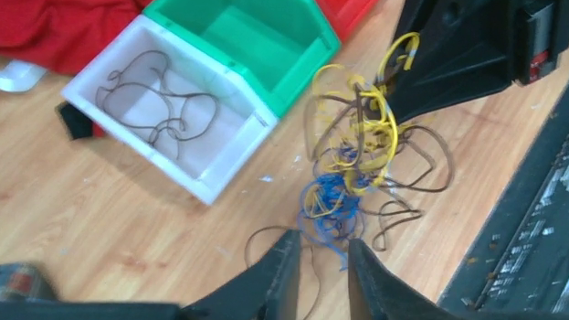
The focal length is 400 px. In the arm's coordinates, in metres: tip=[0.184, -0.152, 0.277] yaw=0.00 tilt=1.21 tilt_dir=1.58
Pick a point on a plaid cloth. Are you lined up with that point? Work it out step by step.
Plaid cloth: pixel (9, 281)
Going straight down, the gripper lands at: (332, 299)
Offset right in the image ≈ -0.329 m
Offset up in the image ≈ 0.009 m
Image right, in the arm's axes = (cos(yaw), sin(yaw)) = (cos(0.00), sin(0.00)) = (1.000, 0.000)
Image up, in the arm's axes = (-sin(yaw), cos(yaw)) = (0.000, 1.000)
Move = offset right * image right + offset up * image up = -0.329 * (1.000, 0.000) + 0.009 * (0.000, 1.000) = (-0.329, 0.009) m
New position = tip + move = (0.184, -0.152) + (-0.329, 0.009) = (-0.145, -0.143) m
Length of the move = sqrt((-0.329)^2 + 0.009^2) = 0.329 m
Lined up (within 0.02 m)? 0.329 >= 0.02, so no
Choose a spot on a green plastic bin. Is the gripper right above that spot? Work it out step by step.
Green plastic bin: pixel (248, 19)
Going straight down, the gripper lands at: (332, 299)
Offset right in the image ≈ -0.114 m
Offset up in the image ≈ 0.349 m
Image right, in the arm's axes = (cos(yaw), sin(yaw)) = (cos(0.00), sin(0.00)) = (1.000, 0.000)
Image up, in the arm's axes = (-sin(yaw), cos(yaw)) = (0.000, 1.000)
Move = offset right * image right + offset up * image up = -0.114 * (1.000, 0.000) + 0.349 * (0.000, 1.000) = (-0.114, 0.349) m
New position = tip + move = (0.184, -0.152) + (-0.114, 0.349) = (0.070, 0.197) m
Length of the move = sqrt((-0.114)^2 + 0.349^2) = 0.367 m
Lined up (within 0.02 m)? 0.367 >= 0.02, so no
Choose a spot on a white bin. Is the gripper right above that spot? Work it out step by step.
White bin: pixel (173, 69)
Going straight down, the gripper lands at: (332, 299)
Offset right in the image ≈ -0.195 m
Offset up in the image ≈ 0.263 m
Image right, in the arm's axes = (cos(yaw), sin(yaw)) = (cos(0.00), sin(0.00)) = (1.000, 0.000)
Image up, in the arm's axes = (-sin(yaw), cos(yaw)) = (0.000, 1.000)
Move = offset right * image right + offset up * image up = -0.195 * (1.000, 0.000) + 0.263 * (0.000, 1.000) = (-0.195, 0.263) m
New position = tip + move = (0.184, -0.152) + (-0.195, 0.263) = (-0.011, 0.111) m
Length of the move = sqrt((-0.195)^2 + 0.263^2) = 0.327 m
Lined up (within 0.02 m)? 0.327 >= 0.02, so no
